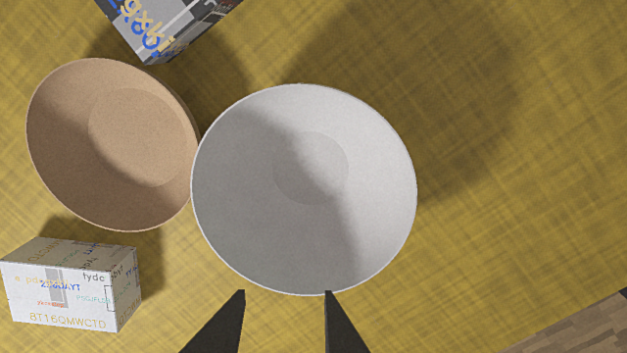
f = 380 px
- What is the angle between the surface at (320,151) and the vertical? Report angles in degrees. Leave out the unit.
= 90
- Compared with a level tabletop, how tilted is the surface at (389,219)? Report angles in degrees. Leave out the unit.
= 64
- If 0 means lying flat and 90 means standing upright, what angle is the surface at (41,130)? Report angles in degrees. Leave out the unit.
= 72
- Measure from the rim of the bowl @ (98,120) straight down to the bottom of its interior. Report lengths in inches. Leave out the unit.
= 1.4
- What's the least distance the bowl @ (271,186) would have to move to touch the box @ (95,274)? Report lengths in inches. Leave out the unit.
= 4.1
